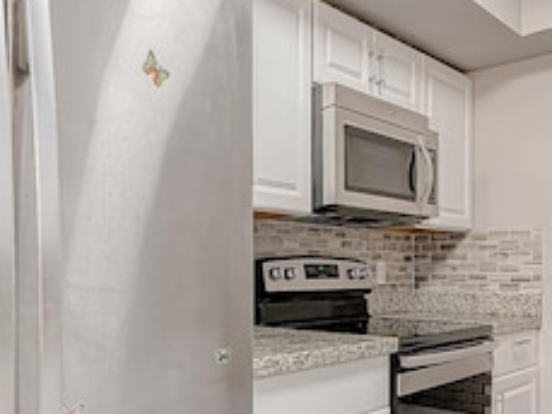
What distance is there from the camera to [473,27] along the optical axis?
2.84 metres

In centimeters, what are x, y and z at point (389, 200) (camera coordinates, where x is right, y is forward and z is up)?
(43, 257, 1)

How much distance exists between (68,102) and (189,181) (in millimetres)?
272

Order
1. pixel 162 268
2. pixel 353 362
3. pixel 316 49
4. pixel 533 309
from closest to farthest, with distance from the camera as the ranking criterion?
pixel 162 268
pixel 353 362
pixel 316 49
pixel 533 309

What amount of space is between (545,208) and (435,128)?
655 mm

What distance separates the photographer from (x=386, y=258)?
330 cm

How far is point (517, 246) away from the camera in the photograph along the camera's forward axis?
3252 millimetres

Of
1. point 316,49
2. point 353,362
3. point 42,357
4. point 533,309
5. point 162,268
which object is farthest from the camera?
point 533,309

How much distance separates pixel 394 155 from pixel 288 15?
0.71 metres

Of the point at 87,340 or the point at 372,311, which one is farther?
the point at 372,311

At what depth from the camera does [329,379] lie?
70.6 inches

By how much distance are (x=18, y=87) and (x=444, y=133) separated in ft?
8.47

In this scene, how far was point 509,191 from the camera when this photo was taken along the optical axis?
10.8 ft

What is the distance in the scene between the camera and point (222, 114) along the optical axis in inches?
50.3

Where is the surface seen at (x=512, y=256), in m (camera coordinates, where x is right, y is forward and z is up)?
(1.14, 3.26, -0.26)

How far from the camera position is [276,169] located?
7.22 feet

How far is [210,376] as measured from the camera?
1.21 m

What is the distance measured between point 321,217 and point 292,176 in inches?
13.9

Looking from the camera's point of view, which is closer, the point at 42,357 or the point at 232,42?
the point at 42,357

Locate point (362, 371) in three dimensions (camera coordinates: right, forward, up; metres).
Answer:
(0.25, 1.93, -0.50)

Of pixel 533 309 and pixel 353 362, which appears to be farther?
pixel 533 309

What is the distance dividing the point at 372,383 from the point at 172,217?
42.7 inches

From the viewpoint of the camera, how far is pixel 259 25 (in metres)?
2.15
